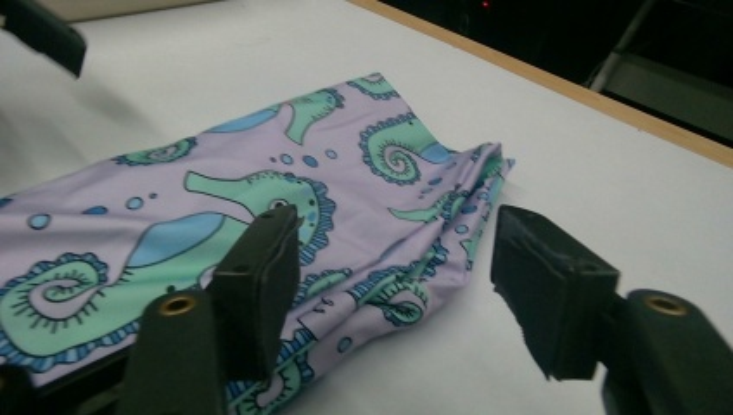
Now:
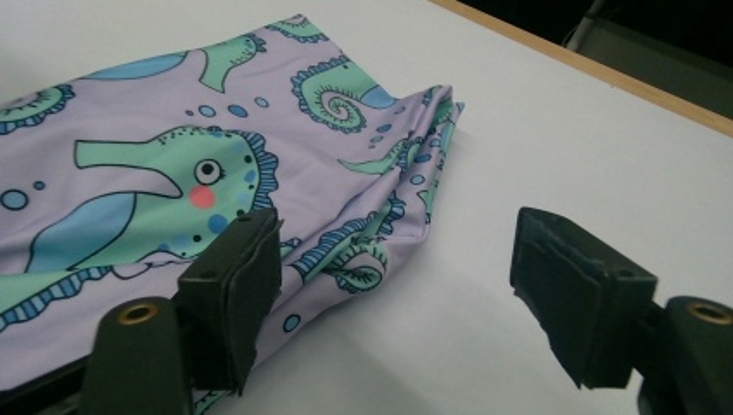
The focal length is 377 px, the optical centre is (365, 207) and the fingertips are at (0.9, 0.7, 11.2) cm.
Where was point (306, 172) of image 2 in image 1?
[358, 217]
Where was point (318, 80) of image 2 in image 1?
[384, 134]
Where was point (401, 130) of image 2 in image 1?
[449, 183]
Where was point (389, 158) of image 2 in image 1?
[435, 208]
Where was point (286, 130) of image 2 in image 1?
[347, 180]
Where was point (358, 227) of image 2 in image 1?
[403, 270]
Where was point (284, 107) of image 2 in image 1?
[349, 159]
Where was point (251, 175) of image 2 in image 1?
[313, 215]
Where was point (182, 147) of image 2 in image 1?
[262, 187]
